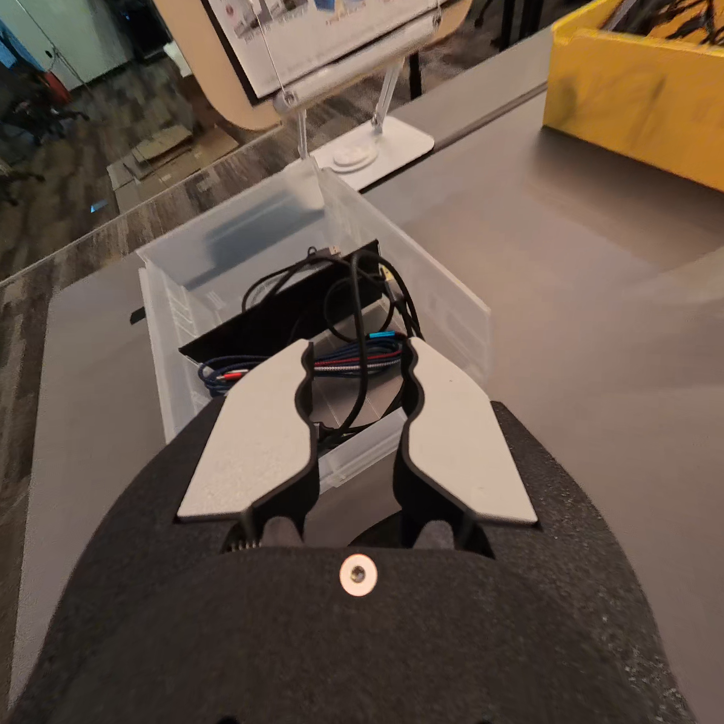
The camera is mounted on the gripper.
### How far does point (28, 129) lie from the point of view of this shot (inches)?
That's 145 inches.

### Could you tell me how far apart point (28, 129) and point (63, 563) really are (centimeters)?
Roughly 592 centimeters.

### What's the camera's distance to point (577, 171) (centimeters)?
It's about 37 centimeters away.

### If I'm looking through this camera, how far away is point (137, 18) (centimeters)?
About 412 centimeters from the camera.

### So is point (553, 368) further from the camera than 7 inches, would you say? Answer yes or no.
yes

